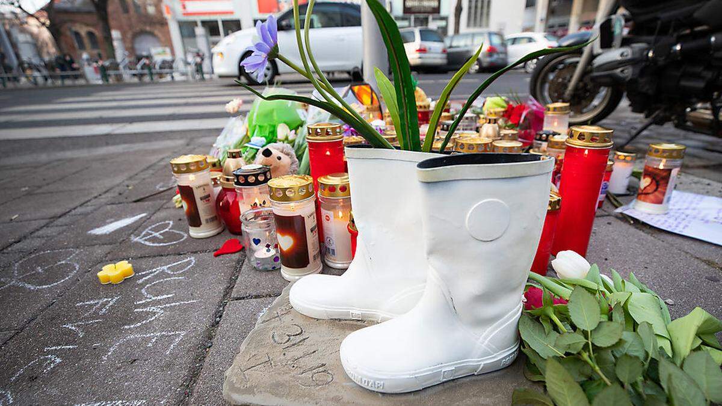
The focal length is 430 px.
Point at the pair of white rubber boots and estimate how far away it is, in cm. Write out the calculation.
Position in the image: (433, 264)
Endpoints: (364, 385), (496, 154)
Size in the image = sqrt((496 - 364)^2 + (385 - 154)^2) = 266 px
Real size ≈ 28.7 cm
Distance = focal length * real size / size in the image = 430 * 28.7 / 266 = 46.4 cm
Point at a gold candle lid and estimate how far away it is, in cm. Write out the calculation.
Position in the image: (589, 136)
Endpoints: (567, 137), (610, 137)
Size in the image = 610 - 567 = 43 px
Real size ≈ 6.6 cm
Distance = focal length * real size / size in the image = 430 * 6.6 / 43 = 66.0 cm
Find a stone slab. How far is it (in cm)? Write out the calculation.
Position in the image: (320, 371)
Endpoints: (236, 356), (528, 387)
Size in the image = sqrt((528 - 236)^2 + (387 - 356)^2) = 294 px
Real size ≈ 33.5 cm
Distance = focal length * real size / size in the image = 430 * 33.5 / 294 = 49.0 cm
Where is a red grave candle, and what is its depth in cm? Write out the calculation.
Position in the image: (580, 186)
Endpoints: (569, 248), (592, 126)
Size in the image = sqrt((592 - 569)^2 + (248 - 126)^2) = 124 px
Real size ≈ 19.5 cm
Distance = focal length * real size / size in the image = 430 * 19.5 / 124 = 67.6 cm
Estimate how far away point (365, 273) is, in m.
0.55
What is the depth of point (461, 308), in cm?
45.9
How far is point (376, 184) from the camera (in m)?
0.50
